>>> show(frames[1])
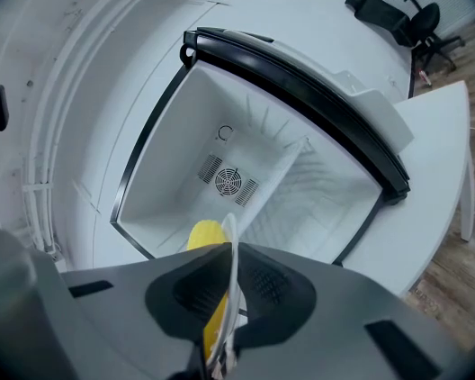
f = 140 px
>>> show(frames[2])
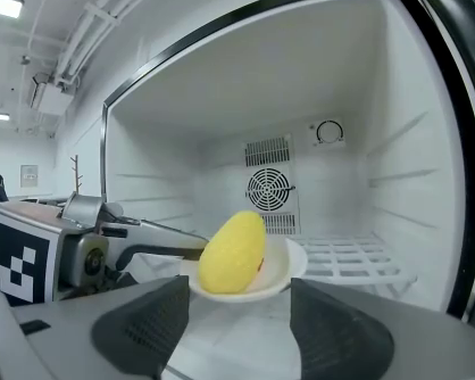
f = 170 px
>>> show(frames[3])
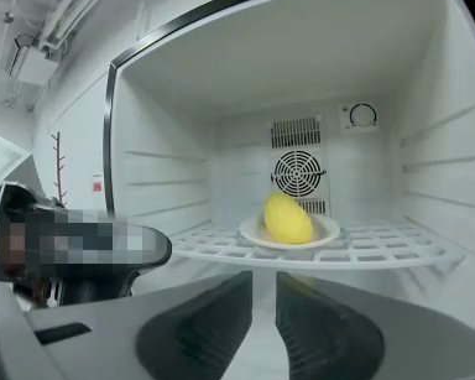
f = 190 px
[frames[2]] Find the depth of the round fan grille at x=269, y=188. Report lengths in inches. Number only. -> 12
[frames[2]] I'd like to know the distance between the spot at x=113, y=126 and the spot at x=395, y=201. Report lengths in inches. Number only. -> 15
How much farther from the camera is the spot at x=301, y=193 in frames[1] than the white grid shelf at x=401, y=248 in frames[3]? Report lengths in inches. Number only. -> 10
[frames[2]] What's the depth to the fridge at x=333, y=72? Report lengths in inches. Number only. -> 7
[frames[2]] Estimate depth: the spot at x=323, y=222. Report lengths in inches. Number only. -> 11
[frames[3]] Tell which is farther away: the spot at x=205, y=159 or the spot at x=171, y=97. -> spot at x=205, y=159
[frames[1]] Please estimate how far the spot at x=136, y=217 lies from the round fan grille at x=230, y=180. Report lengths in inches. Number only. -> 11
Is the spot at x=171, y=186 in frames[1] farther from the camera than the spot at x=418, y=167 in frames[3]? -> yes
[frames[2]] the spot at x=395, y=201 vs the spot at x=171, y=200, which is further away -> spot at x=171, y=200
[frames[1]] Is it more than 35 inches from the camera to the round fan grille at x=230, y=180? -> no
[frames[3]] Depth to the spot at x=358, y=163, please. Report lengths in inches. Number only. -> 10
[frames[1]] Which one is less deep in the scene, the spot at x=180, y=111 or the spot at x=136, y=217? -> spot at x=180, y=111
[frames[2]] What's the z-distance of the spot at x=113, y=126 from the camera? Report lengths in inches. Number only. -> 9
